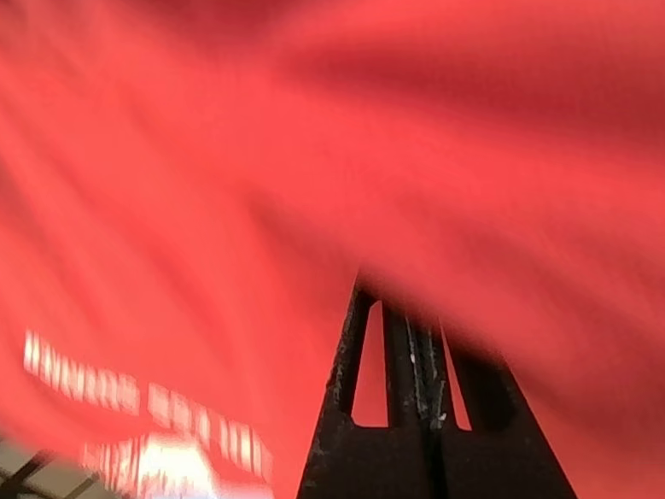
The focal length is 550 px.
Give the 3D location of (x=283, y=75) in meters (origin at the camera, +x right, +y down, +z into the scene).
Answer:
(-0.011, -0.039, 0.123)

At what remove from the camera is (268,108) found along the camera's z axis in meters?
0.129

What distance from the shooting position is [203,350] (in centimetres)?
17.7

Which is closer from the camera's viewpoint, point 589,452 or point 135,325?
point 589,452

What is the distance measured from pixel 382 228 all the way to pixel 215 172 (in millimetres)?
50

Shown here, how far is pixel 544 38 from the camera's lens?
0.352 ft

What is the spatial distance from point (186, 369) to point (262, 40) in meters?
0.117

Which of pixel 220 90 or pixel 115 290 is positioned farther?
pixel 115 290

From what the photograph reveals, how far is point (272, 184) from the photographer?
0.134 m

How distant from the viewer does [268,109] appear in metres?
0.129

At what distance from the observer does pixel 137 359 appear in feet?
0.668

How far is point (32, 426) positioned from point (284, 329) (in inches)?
7.09

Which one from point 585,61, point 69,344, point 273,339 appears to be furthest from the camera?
point 69,344

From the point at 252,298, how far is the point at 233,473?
0.307ft

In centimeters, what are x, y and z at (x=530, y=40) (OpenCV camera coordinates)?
(3.9, -4.2, 10.8)

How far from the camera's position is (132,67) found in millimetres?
152

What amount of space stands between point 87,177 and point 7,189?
4.2cm

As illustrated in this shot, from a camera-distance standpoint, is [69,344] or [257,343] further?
[69,344]

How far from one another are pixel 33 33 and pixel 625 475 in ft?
0.664

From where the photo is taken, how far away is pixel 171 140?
0.490 feet

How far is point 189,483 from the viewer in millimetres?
225

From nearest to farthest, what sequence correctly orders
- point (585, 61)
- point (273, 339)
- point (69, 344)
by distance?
point (585, 61)
point (273, 339)
point (69, 344)

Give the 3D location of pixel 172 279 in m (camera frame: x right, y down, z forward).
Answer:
(-0.049, 0.009, 0.170)
